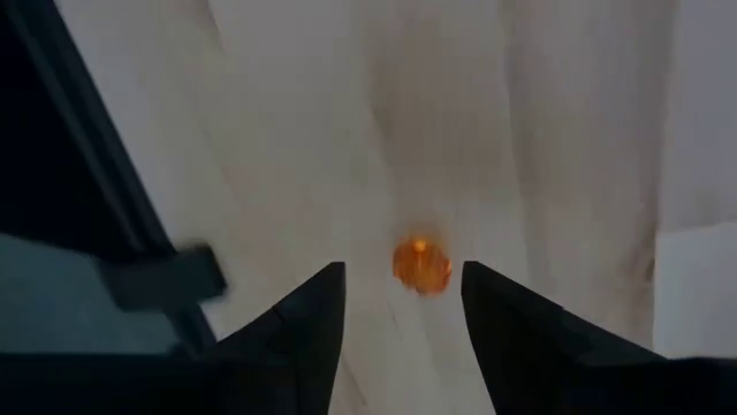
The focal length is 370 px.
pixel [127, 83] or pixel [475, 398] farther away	Pixel [475, 398].
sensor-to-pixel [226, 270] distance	17 centimeters.
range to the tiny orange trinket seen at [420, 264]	15 centimeters.
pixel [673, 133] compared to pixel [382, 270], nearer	Pixel [673, 133].
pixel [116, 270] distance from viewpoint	17 centimeters.
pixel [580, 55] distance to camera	12 centimeters.
